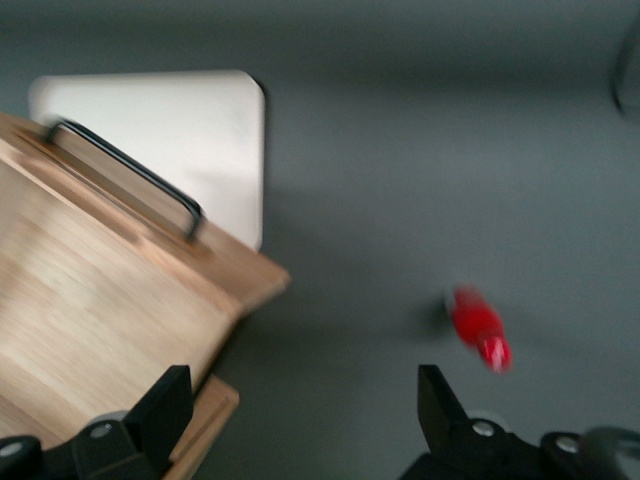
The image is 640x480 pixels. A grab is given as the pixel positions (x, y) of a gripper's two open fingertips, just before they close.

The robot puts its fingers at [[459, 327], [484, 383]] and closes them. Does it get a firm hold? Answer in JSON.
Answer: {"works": false, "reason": "slips"}

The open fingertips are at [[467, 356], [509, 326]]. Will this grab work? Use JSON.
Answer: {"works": true}

